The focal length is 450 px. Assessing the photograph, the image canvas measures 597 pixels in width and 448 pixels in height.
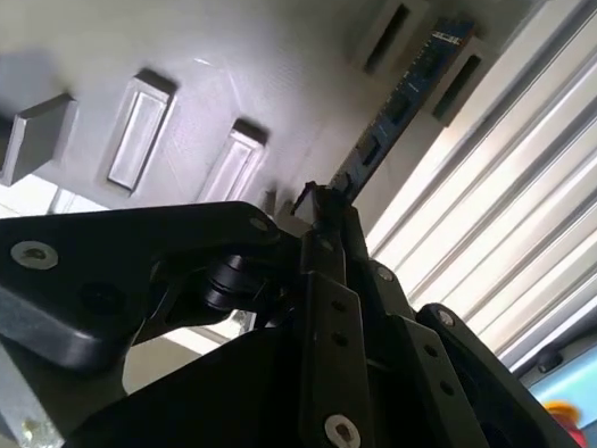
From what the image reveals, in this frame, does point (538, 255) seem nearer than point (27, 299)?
No

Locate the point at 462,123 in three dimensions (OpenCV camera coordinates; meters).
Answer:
(0.082, -0.050, 0.223)

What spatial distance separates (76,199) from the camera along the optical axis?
24.1cm

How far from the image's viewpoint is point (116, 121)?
0.692ft

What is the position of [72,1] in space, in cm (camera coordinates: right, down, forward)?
(-9.5, -9.3, 19.2)

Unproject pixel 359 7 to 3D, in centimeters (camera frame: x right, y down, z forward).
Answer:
(2.6, -9.2, 19.3)

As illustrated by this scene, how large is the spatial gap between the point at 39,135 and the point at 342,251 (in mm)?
147

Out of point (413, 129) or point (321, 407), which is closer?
point (321, 407)

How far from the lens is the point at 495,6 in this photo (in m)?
0.192

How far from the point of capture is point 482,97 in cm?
21.7

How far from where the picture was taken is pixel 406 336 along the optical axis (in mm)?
91

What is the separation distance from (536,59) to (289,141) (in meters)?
0.123

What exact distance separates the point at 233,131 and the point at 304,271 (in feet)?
0.389

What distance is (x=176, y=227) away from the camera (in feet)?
0.320

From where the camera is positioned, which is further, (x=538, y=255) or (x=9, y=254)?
(x=538, y=255)

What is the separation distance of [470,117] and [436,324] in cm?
14.5

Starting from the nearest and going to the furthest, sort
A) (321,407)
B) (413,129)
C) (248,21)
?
(321,407), (248,21), (413,129)

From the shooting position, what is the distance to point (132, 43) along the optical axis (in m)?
0.199

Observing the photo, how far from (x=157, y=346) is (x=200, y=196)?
4.58 inches

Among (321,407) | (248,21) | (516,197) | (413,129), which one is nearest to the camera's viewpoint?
(321,407)

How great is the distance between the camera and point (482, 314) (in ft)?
0.917

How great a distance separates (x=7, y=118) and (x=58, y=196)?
45mm

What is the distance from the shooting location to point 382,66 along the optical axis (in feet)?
0.666
